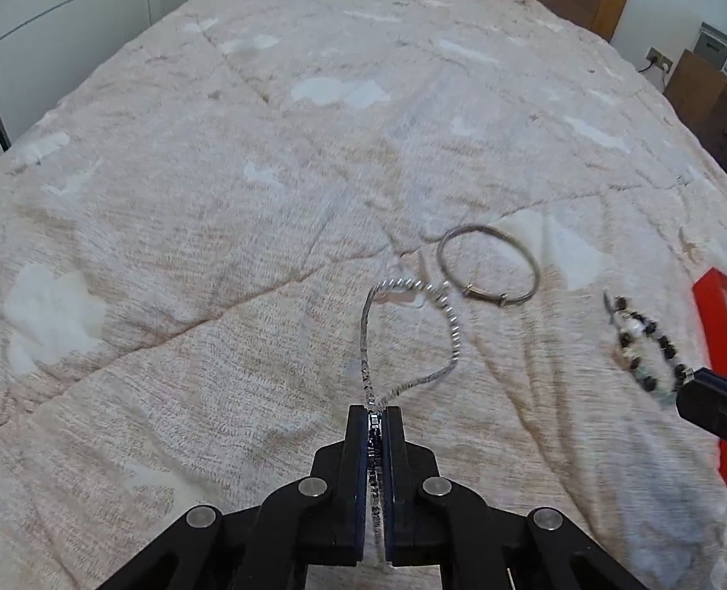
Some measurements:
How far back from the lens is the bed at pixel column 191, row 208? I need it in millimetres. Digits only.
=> 208
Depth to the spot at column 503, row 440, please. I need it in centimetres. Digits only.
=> 15.9
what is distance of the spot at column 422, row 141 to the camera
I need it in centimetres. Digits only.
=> 28.4
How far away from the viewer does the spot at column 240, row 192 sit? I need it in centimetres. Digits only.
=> 22.1
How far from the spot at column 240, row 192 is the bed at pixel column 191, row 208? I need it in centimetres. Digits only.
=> 3.4
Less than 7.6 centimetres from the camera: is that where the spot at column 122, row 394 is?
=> no
